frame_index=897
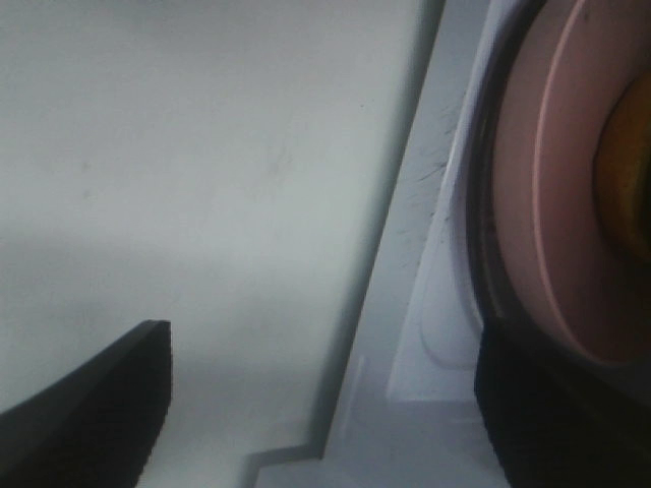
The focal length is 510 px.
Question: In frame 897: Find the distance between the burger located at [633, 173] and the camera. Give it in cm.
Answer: 25

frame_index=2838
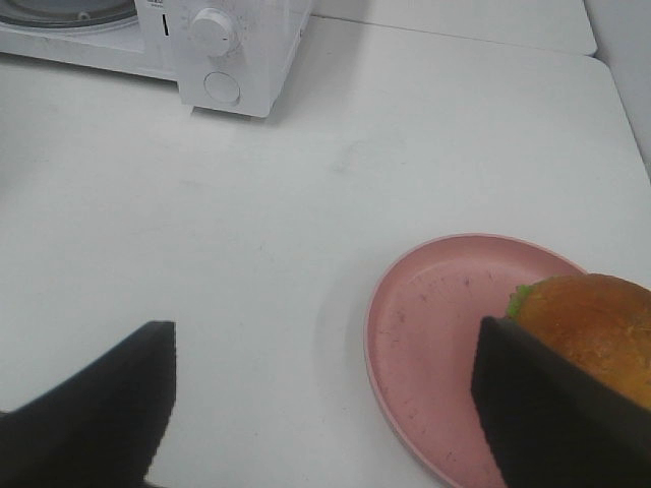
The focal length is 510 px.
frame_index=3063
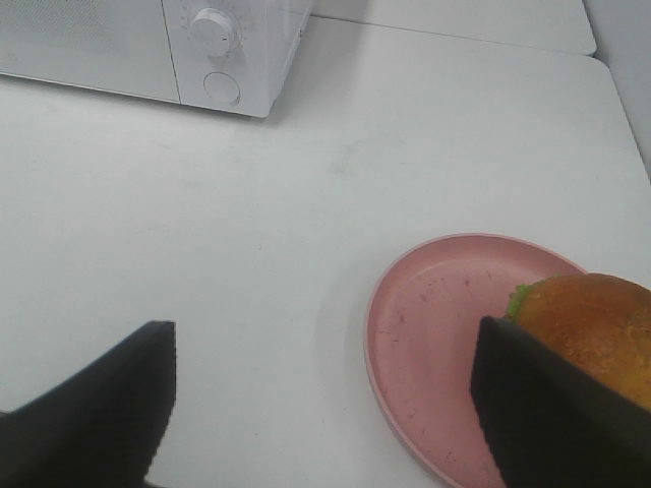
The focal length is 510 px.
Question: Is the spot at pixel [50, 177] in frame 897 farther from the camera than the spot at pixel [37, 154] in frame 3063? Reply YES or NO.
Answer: NO

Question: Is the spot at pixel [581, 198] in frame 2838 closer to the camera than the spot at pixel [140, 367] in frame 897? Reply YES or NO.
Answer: NO

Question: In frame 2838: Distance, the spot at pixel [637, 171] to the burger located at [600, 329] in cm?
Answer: 32

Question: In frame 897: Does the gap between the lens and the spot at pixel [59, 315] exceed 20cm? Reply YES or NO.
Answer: NO

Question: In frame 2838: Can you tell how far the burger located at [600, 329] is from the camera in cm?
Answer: 28

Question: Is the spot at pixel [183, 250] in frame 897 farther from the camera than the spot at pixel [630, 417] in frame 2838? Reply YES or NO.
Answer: YES

